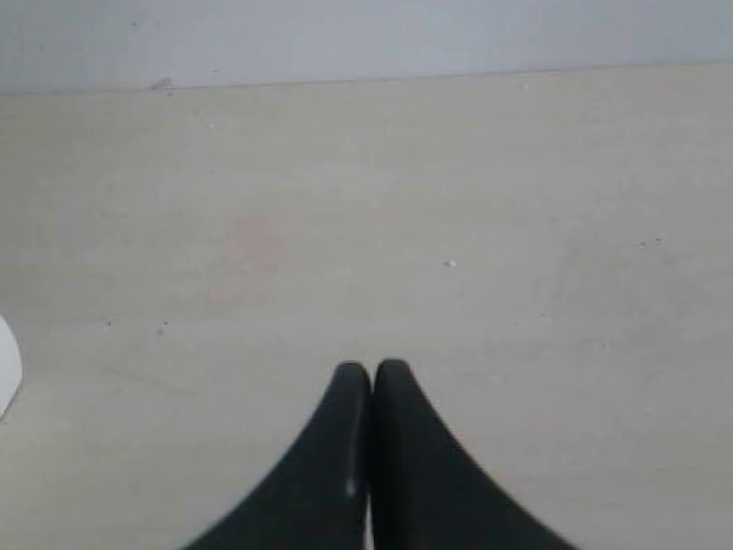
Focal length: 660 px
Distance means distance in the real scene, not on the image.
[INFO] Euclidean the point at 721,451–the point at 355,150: 0.345 meters.
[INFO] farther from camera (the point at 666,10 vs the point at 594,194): The point at 666,10.
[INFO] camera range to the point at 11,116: 0.635 meters.
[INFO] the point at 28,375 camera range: 0.363 meters.
